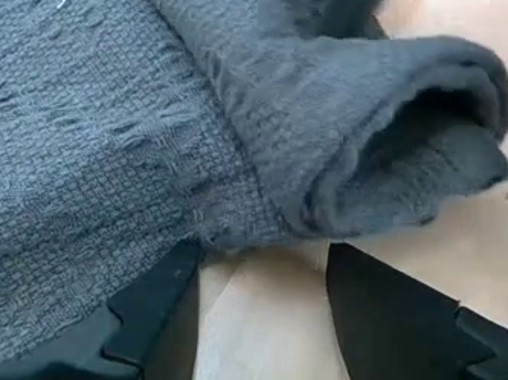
* **TCP correction for the textured weave (centimeters):** 5.6 left, 3.4 up
* **camera range to the textured weave (centimeters):** 12.5
